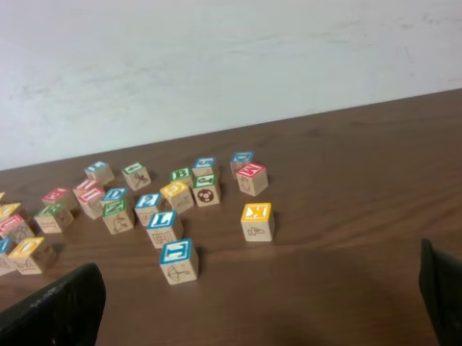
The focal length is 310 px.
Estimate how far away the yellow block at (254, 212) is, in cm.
34.4
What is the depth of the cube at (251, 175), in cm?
41.3
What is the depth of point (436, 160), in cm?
41.5
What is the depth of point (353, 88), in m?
0.598
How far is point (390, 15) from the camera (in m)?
0.539
